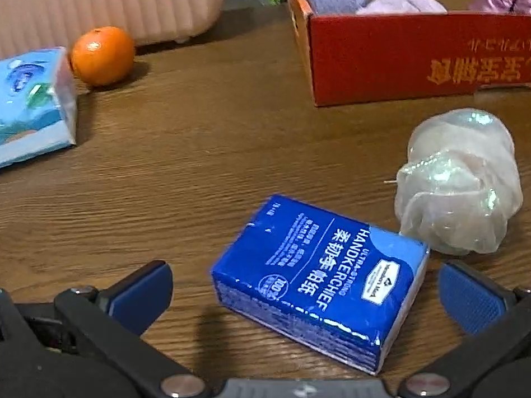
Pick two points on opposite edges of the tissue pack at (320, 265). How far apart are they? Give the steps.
Actual size ≈ 5.6 cm
Opposite edges: (288, 337), (344, 216)
Size in the image = √((344 − 288)² + (337 − 216)²) = 133 px
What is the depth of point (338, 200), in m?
0.229
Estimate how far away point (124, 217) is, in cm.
22.5
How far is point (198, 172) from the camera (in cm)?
25.6
